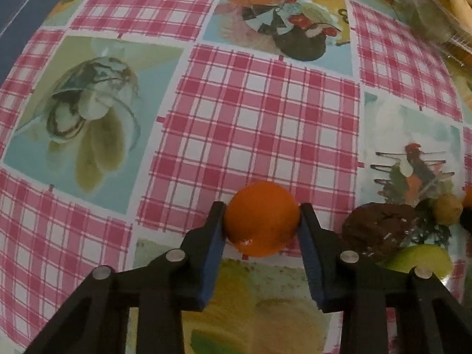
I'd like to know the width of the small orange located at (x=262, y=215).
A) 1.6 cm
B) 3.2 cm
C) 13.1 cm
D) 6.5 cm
B) 3.2 cm

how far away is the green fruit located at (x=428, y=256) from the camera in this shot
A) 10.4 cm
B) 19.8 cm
A) 10.4 cm

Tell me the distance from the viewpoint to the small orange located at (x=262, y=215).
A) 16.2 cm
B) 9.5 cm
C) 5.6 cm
B) 9.5 cm

